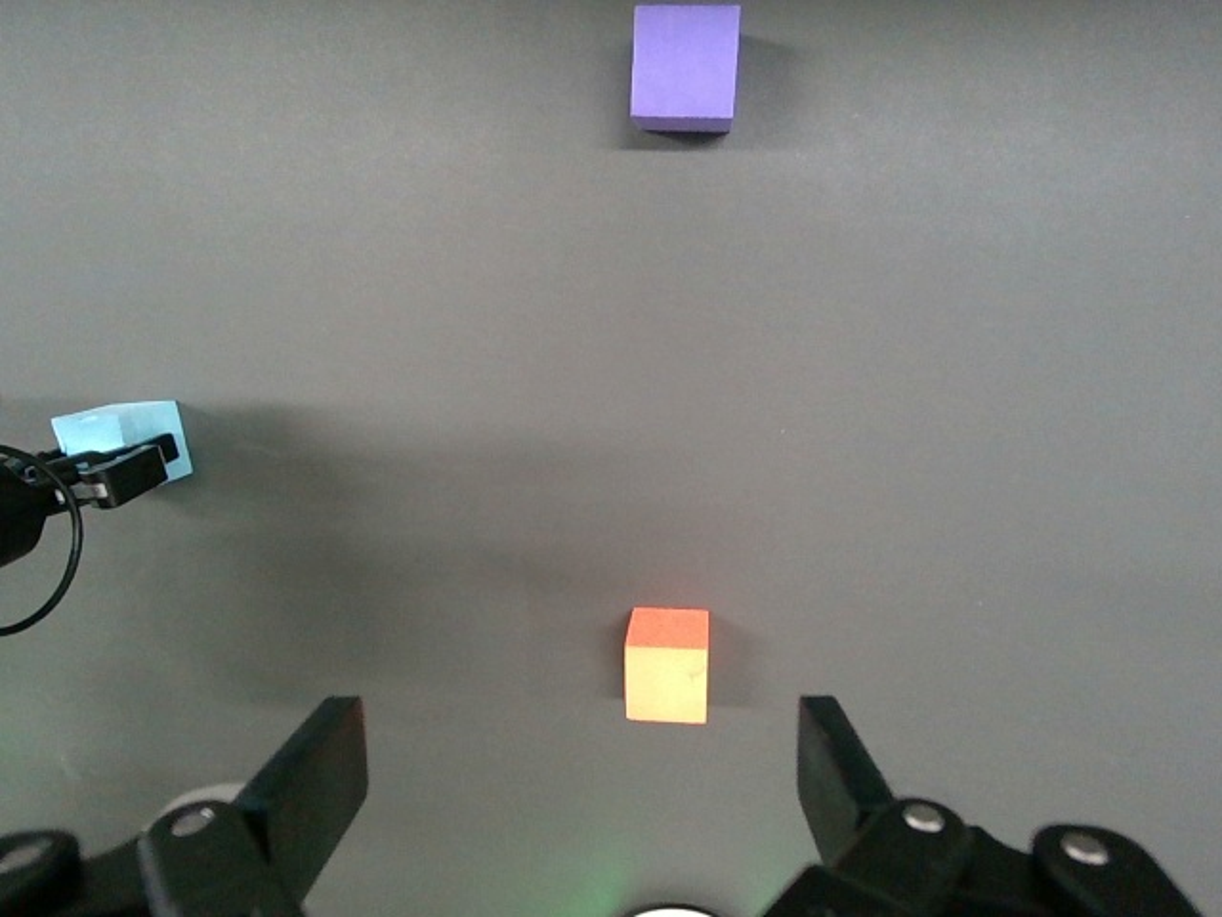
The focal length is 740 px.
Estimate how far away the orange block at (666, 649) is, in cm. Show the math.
True size ≈ 8.4 cm
Edge pixels: (665, 720), (667, 608)
Apparent size = √((667 - 665)² + (720 - 608)²) = 112 px
Depth = focal length × true size / apparent size = 740 × 8.4 / 112 = 55.5 cm
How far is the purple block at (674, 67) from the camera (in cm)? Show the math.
True size ≈ 6.0 cm
Edge pixels: (632, 65), (735, 70)
Apparent size = √((735 - 632)² + (70 - 65)²) = 103 px
Depth = focal length × true size / apparent size = 740 × 6.0 / 103 = 43.1 cm
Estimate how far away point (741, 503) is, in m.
0.558
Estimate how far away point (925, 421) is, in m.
0.524
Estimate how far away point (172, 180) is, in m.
0.546
